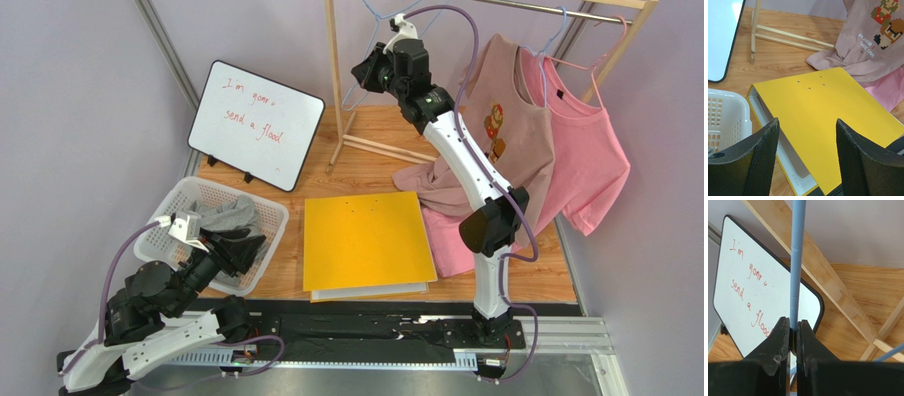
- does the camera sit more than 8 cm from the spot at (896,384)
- Nope.
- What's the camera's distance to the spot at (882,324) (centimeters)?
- Roughly 50 cm.
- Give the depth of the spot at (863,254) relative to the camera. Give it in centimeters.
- Roughly 54 cm.
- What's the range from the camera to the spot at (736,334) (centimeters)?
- Roughly 61 cm.
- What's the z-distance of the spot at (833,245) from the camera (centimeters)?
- Roughly 55 cm.
